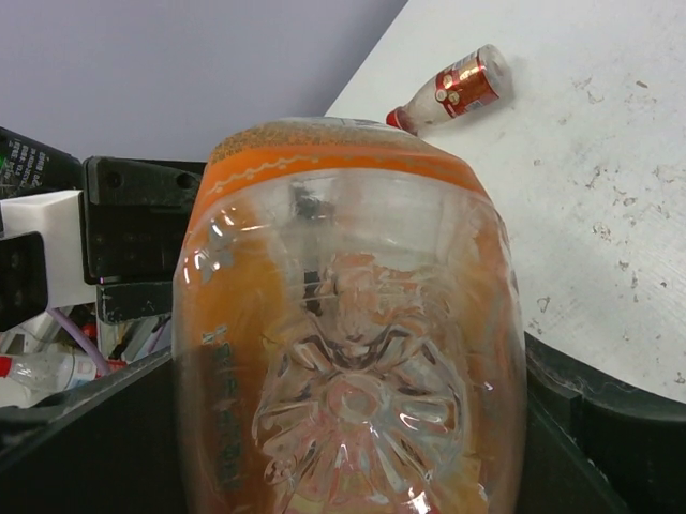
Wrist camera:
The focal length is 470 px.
which nearer the spot at pixel (642, 362) or the spot at pixel (145, 214): The spot at pixel (145, 214).
which nearer the spot at pixel (240, 25) or the spot at pixel (609, 490): The spot at pixel (609, 490).
which nearer the spot at pixel (646, 247) or the spot at pixel (541, 96): The spot at pixel (646, 247).
straight-line distance the spot at pixel (145, 214) to the spot at pixel (240, 25): 49.4 centimetres.
